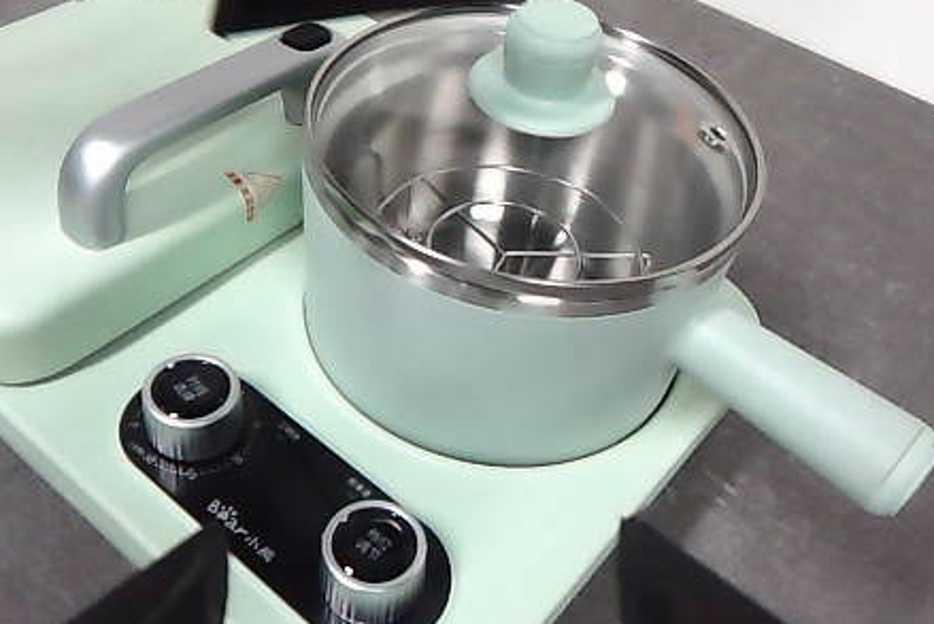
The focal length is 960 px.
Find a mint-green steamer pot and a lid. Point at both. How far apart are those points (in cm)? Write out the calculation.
Mint-green steamer pot: pixel (462, 160), depth ≈ 38.6 cm
Lid: pixel (496, 111), depth ≈ 31.2 cm
Gap across the image ≈ 0.9 cm
Depth gap = 38.6 - 31.2 = 7.4 cm
Total distance = √(gap across the image² + depth gap²) = √(0.9² + 7.4²) = 7.5 cm
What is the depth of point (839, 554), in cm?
39.8
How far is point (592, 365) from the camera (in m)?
0.31
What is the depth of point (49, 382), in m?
0.35
